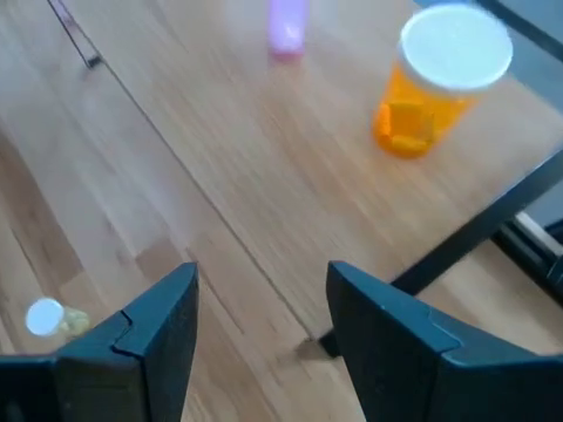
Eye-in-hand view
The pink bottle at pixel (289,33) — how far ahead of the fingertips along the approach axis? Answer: about 0.16 meters
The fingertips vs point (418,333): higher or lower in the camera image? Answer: higher
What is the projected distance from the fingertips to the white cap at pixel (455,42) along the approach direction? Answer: about 0.08 meters
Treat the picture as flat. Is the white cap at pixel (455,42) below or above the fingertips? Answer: above
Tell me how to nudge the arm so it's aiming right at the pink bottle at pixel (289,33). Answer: right 0.02 meters, up 0.08 meters
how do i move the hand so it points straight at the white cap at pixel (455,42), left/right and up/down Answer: right 0.08 meters, up 0.07 meters
